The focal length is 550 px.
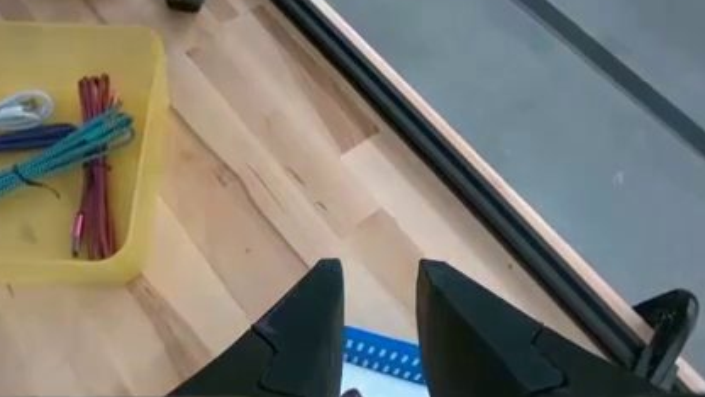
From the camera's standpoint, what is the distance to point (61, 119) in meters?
0.43

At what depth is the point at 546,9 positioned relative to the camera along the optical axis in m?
1.72

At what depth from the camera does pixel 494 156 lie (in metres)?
1.46

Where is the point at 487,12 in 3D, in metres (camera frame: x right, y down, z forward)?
(0.409, -0.564, 1.686)

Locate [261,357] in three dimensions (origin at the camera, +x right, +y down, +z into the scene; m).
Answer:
(-0.011, 0.019, 0.067)

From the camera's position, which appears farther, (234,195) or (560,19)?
(560,19)

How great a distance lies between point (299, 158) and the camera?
0.44 m

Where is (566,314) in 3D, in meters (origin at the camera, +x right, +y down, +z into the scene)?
(0.155, 0.084, 0.403)

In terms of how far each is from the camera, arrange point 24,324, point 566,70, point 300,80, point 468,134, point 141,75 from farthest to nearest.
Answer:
point 566,70, point 468,134, point 300,80, point 141,75, point 24,324

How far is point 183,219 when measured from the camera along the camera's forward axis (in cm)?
41.0

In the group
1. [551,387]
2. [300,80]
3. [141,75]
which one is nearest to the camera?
[551,387]

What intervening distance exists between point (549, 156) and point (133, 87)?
1.25m

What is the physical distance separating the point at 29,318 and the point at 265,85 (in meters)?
0.25

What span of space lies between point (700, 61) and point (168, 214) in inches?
70.74

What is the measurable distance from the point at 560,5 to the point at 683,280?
89.8cm

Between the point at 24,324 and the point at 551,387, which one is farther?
the point at 24,324

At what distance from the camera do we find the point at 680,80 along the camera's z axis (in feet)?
5.39

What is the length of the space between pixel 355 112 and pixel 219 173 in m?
0.12

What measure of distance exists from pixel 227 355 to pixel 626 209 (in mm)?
1538

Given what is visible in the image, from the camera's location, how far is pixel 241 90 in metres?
0.47

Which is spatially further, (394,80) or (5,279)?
(394,80)

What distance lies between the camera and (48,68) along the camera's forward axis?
429 millimetres

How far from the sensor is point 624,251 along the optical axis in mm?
1373
